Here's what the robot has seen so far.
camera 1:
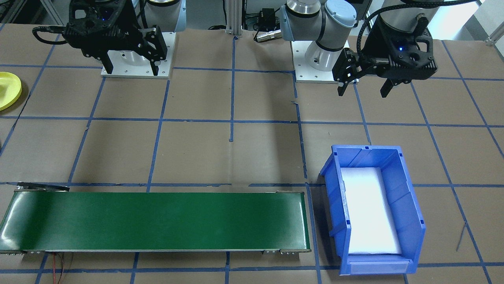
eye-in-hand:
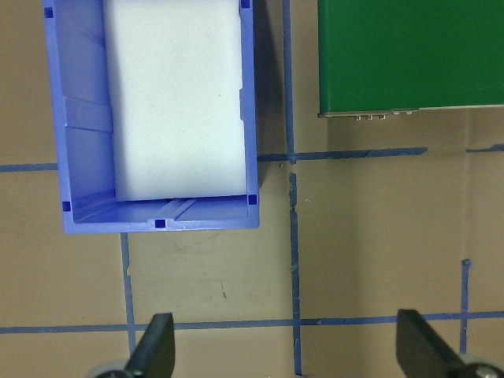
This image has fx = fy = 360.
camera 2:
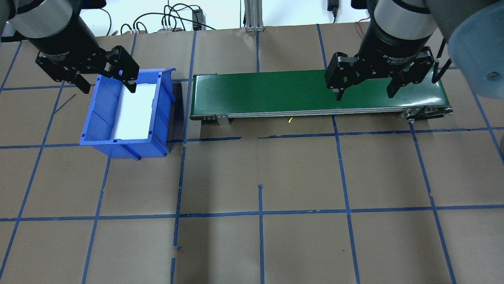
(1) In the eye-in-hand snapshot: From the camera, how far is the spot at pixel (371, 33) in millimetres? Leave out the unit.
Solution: 408
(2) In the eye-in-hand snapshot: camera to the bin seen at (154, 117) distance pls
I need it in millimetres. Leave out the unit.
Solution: 464
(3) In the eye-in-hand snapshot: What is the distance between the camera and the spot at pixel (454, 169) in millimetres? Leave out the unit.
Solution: 493
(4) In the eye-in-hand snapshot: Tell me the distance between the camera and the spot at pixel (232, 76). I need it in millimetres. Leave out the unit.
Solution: 457
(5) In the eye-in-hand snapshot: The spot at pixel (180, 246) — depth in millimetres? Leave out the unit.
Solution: 518
